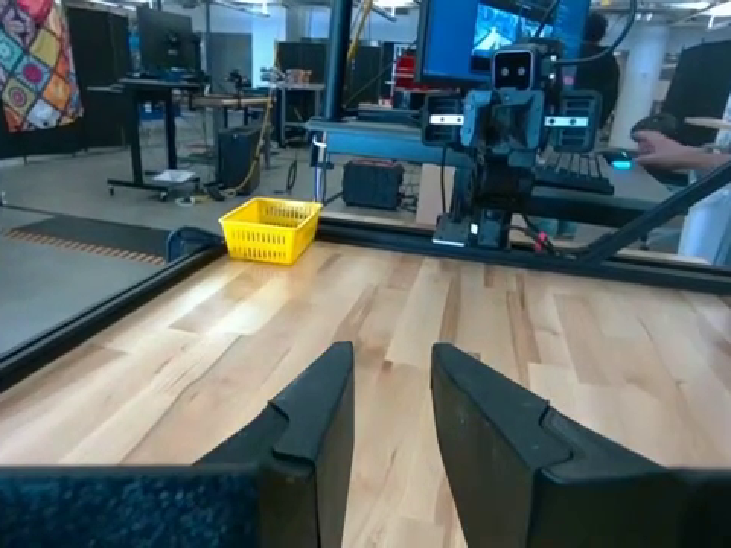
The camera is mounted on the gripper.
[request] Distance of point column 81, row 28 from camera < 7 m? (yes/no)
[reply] yes
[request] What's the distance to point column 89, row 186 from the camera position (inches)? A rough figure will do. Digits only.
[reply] 168
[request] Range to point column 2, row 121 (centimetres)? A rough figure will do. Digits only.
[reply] 418
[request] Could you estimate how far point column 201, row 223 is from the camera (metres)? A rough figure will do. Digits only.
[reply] 3.59
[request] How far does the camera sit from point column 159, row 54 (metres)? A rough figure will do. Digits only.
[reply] 3.85
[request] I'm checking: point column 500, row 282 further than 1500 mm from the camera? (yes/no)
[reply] no
